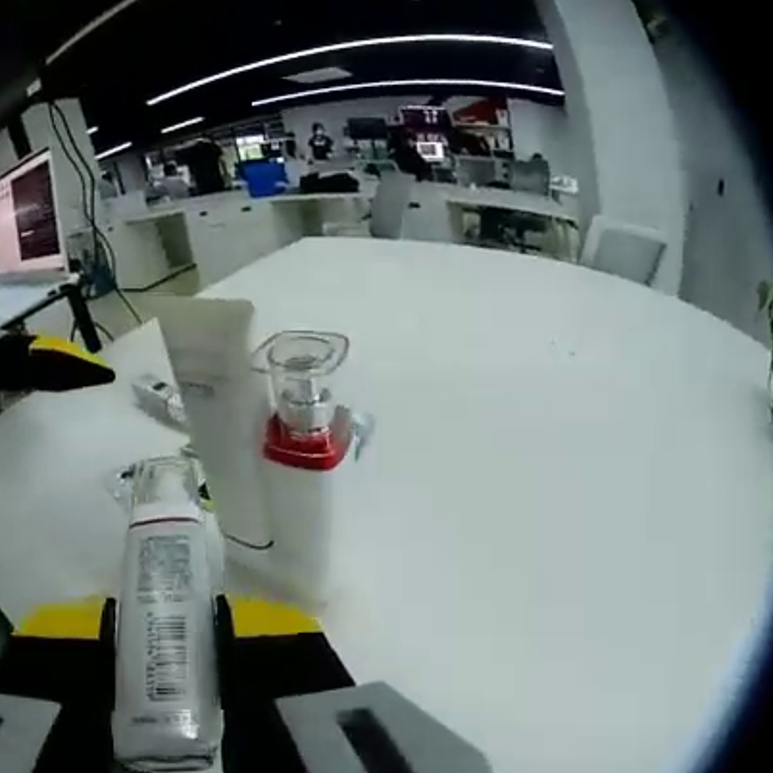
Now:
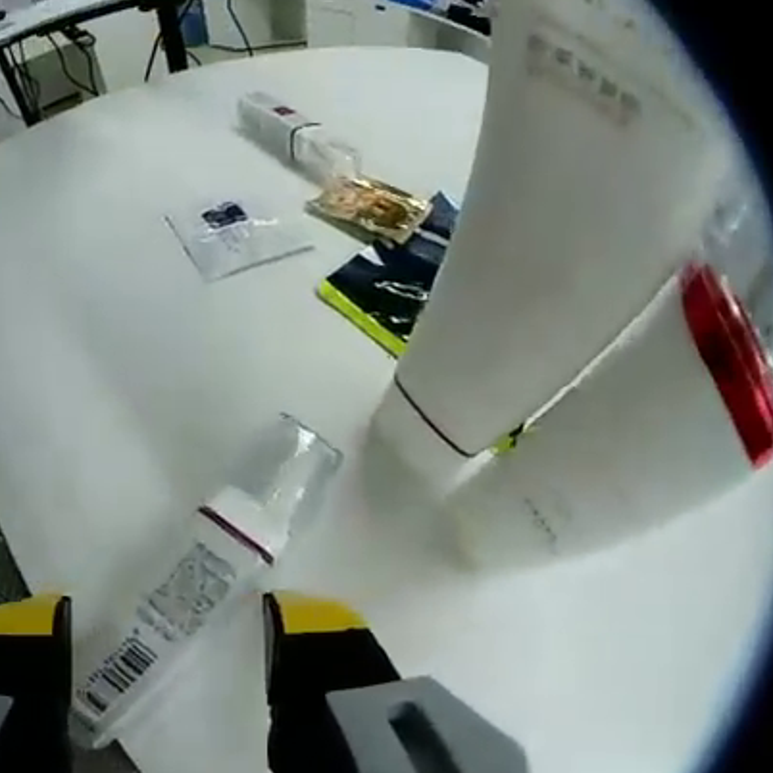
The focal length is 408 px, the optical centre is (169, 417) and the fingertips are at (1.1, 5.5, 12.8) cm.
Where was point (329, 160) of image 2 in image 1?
[189, 415]
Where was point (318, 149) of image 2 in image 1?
[182, 411]
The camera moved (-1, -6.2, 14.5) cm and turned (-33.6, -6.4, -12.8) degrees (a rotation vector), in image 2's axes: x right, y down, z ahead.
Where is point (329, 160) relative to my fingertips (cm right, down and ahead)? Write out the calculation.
In image 1: (189, 415)
Lens distortion: too large to triangulate
Depth by eye ≈ 20.5 cm
Right of the camera ≈ 10.1 cm
Down from the camera ≈ -16.2 cm
Offset = (right, down, depth) − fingertips = (10.1, -16.2, 20.5) − (1.1, 5.5, 12.8) = (9.0, -21.7, 7.7) cm
Between the fingers? no
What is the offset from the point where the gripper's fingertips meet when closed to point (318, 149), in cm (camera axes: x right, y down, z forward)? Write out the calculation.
In image 1: (182, 411)
Lens distortion: too large to triangulate
Depth by eye ≈ 20.6 cm
Right of the camera ≈ 9.5 cm
Down from the camera ≈ -17.2 cm
Offset = (right, down, depth) − fingertips = (9.5, -17.2, 20.6) − (1.1, 5.5, 12.8) = (8.4, -22.7, 7.8) cm
Between the fingers? no
